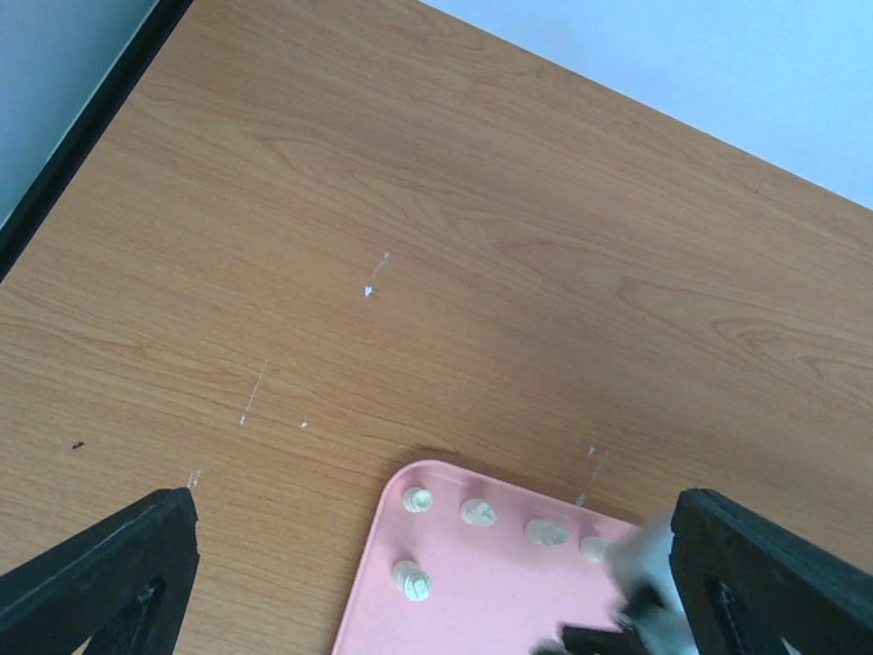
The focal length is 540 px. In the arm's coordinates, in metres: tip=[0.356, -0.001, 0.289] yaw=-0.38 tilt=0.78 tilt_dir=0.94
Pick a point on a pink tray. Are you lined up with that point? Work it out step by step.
Pink tray: at (505, 590)
Where the gripper would land if lowered vertically: (336, 509)
Gap right in the image ≈ 0.115 m
Gap up in the image ≈ -0.052 m
Image right, in the arm's axes = (cos(yaw), sin(yaw)) = (cos(-0.38), sin(-0.38)) = (0.929, -0.371)
Image up, in the arm's axes = (-sin(yaw), cos(yaw)) = (0.371, 0.929)
Move = gap right × image right + gap up × image up = 0.115 × (0.929, -0.371) + (-0.052) × (0.371, 0.929) = (0.088, -0.091) m
New position = tip + move = (0.356, -0.001) + (0.088, -0.091) = (0.444, -0.092) m
Length of the move = √(0.088² + (-0.091)²) = 0.127 m
Lined up (within 0.02 m)? 0.127 ≥ 0.02, so no
